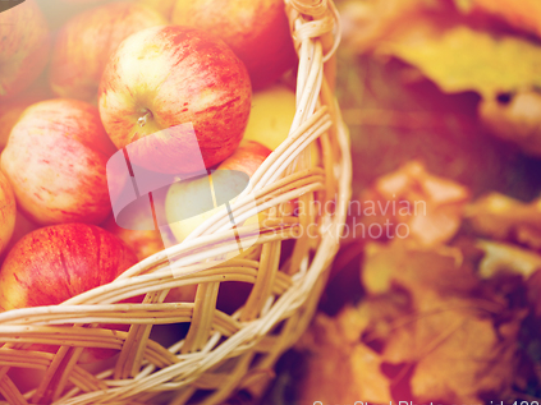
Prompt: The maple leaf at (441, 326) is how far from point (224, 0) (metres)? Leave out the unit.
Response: 0.219

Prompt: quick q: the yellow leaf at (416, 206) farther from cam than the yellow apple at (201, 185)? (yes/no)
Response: yes

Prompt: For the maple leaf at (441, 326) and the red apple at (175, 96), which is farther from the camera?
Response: maple leaf

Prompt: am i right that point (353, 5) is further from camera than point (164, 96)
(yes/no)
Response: yes

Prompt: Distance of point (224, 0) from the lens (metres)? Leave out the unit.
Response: 0.229

